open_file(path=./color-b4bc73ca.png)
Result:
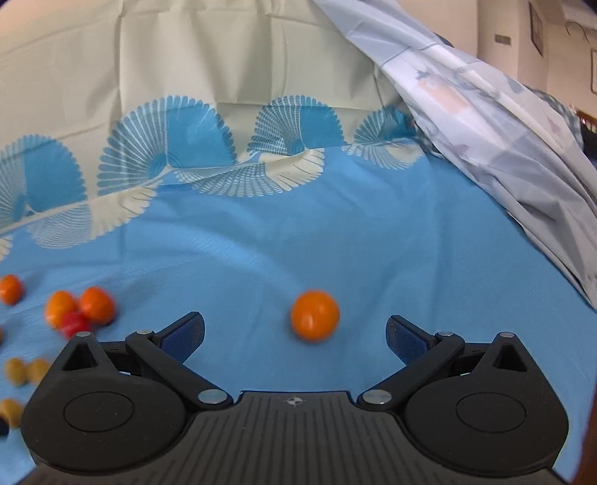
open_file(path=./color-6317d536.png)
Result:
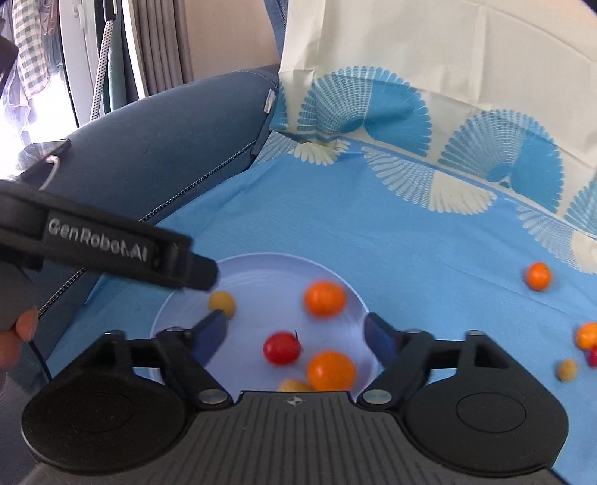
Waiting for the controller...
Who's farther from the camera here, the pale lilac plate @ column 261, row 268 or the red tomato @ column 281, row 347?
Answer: the pale lilac plate
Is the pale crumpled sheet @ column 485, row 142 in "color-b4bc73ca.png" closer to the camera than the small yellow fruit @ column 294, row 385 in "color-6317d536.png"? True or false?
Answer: false
